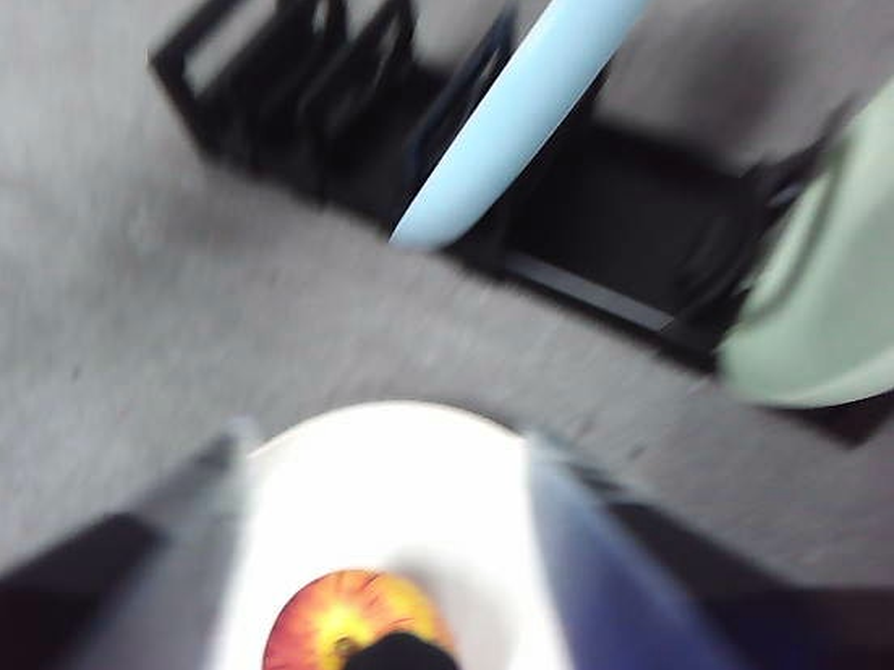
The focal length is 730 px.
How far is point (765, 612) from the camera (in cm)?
6.4
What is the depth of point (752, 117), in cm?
41.4
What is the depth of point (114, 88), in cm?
52.0
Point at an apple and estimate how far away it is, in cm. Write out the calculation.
Pixel: (345, 610)
Edge pixels: (265, 659), (429, 598)
Span in the image = √((429 - 265)² + (659 - 598)²) = 175 px
Physical span ≈ 6.1 cm
Depth = focal length · physical span / span in the image = 730 · 6.1 / 175 = 25.4 cm
